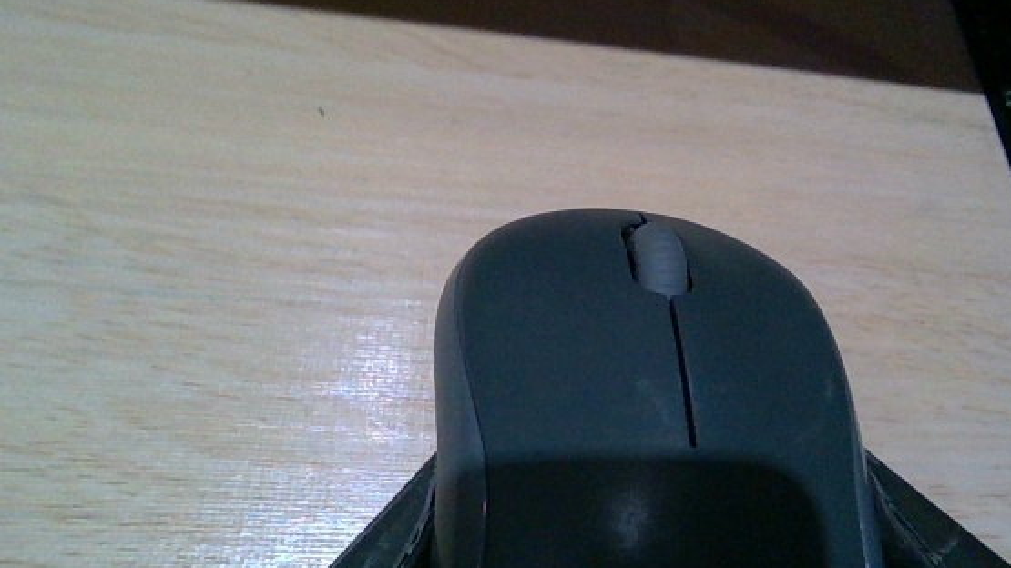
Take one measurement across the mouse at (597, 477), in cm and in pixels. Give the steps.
Actual span ≈ 5.0 cm
Endpoints: (436, 477), (866, 477)
Span in the image = 866 − 436 = 430 px
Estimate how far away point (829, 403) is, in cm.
8.9
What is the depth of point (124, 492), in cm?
10.5
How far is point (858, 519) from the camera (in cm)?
8.2
